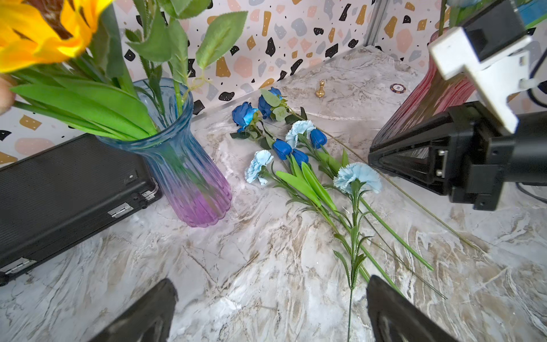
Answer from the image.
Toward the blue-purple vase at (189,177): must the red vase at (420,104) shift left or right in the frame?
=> left
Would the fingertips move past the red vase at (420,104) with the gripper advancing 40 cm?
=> Yes.
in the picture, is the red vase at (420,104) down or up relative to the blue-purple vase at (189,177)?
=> up
